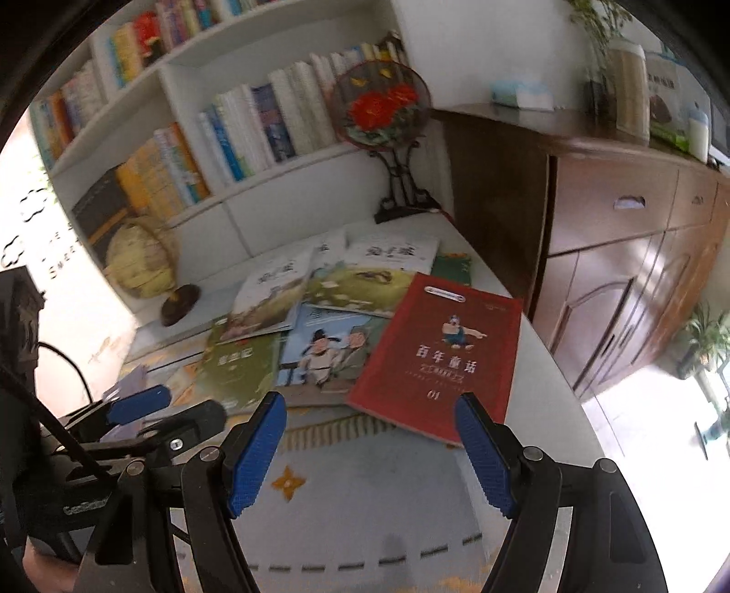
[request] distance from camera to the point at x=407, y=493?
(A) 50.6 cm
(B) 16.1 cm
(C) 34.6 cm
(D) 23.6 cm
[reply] (D)
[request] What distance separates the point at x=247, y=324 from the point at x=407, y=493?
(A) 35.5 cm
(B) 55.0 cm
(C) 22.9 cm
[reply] (A)
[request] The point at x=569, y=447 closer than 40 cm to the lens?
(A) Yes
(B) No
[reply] (A)
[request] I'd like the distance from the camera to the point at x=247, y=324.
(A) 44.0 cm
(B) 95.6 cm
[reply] (A)
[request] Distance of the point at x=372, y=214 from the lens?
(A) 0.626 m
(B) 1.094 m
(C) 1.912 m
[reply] (A)
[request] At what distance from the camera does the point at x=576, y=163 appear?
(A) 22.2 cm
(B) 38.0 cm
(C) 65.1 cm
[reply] (A)
